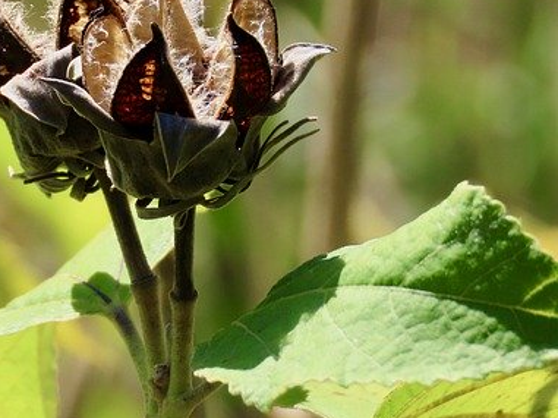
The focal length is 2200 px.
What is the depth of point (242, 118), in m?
0.324
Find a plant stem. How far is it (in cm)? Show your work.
Position in the image: (136, 272)
Endpoints: (103, 170), (161, 363)
Span in pixels = √((161 − 103)² + (363 − 170)²) = 202 px
Real span ≈ 3.1 cm
Distance = focal length × real span / span in pixels = 2200 × 3.1 / 202 = 33.8 cm
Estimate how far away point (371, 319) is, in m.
0.312
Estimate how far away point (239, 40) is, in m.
0.319
